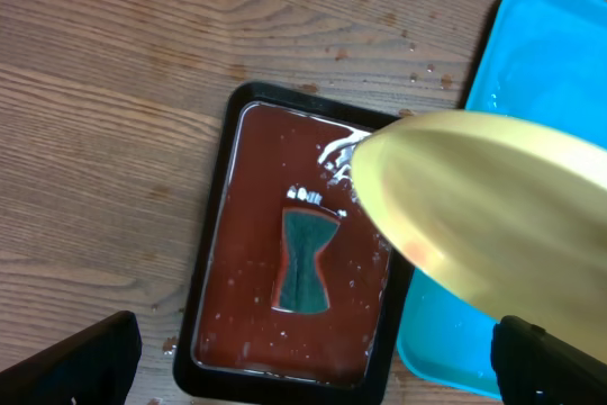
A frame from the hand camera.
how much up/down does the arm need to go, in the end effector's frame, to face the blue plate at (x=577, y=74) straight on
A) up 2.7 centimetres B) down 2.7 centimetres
A
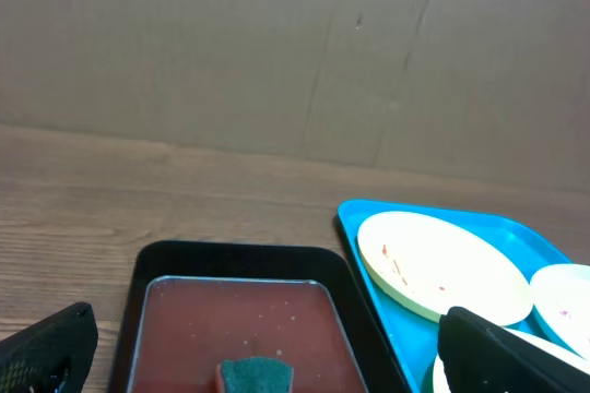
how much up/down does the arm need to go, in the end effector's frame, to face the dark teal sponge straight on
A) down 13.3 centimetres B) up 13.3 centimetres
A
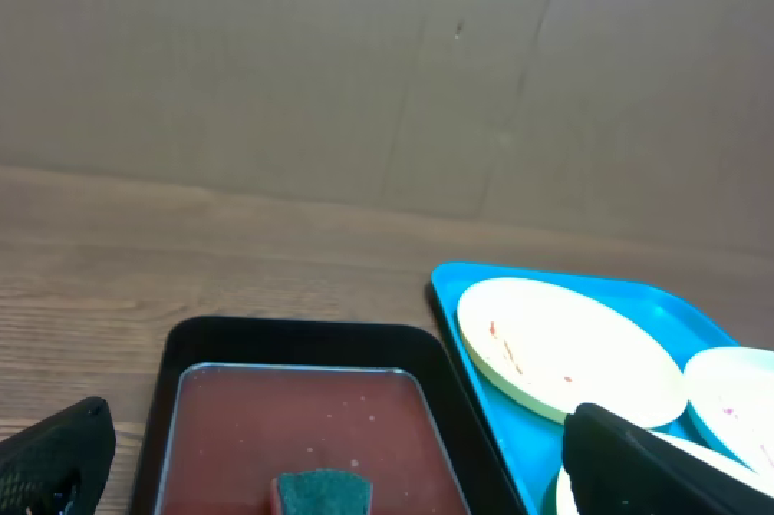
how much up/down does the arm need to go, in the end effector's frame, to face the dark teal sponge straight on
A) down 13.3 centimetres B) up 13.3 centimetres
A
